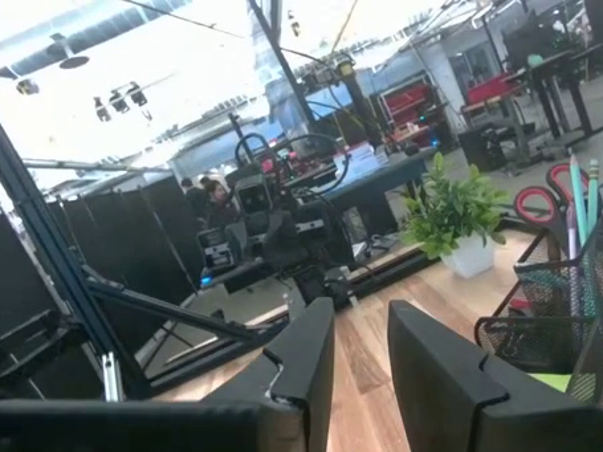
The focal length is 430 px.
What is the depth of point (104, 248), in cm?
351.0
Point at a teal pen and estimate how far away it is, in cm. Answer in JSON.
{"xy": [582, 231], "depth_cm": 38.6}
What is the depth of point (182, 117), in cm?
371.4
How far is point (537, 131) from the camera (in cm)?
409.4
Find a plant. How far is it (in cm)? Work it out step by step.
Position in the image: (453, 211)
Edge pixels: (406, 203), (496, 209)
Apparent size = √((496 - 406)² + (209 - 203)²) = 90 px
Physical size ≈ 13.1 cm
Depth = focal length × physical size / apparent size = 430 × 13.1 / 90 = 62.6 cm
